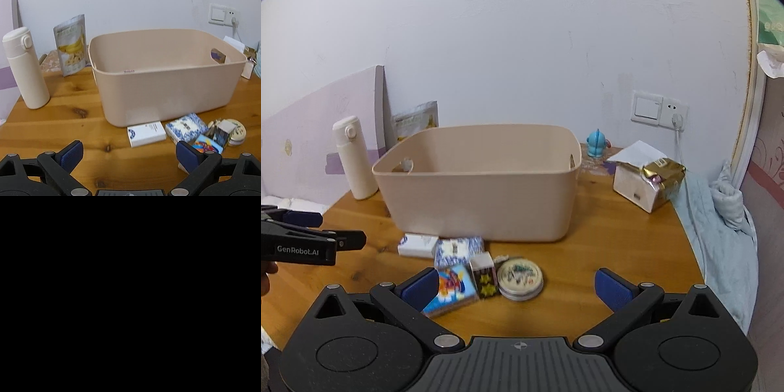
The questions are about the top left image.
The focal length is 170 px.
- Not the length, the width: how wide is the white box @ x=145, y=134? Tell me briefly.
- The breadth of the white box @ x=145, y=134 is about 0.036 m.
- Between the beige plastic bin @ x=167, y=81 and the round wooden table @ x=62, y=126, how far is it? Answer in a sentence.
- distance from the round wooden table @ x=62, y=126 to the beige plastic bin @ x=167, y=81 is roughly 0.214 m
- Measure the white box @ x=145, y=134 for me, longest side. Answer in a sentence.
- Judging from the image, the white box @ x=145, y=134 is about 0.061 m long.
- Does the banana-chip pouch @ x=71, y=51 or the white flask @ x=25, y=68 sit farther from the camera? Answer in a sentence.
- Comparing the white flask @ x=25, y=68 and the banana-chip pouch @ x=71, y=51, the more distant object is the banana-chip pouch.
